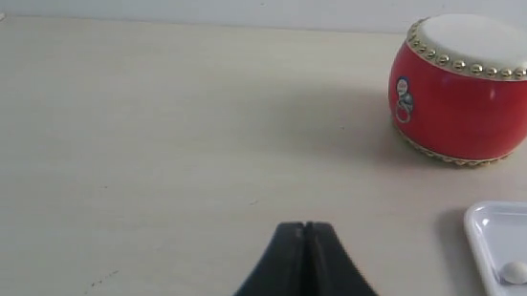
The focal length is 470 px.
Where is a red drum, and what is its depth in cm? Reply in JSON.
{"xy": [471, 75], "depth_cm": 38.3}
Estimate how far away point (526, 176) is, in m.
0.434
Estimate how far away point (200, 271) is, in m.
0.328
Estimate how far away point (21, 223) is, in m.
0.355
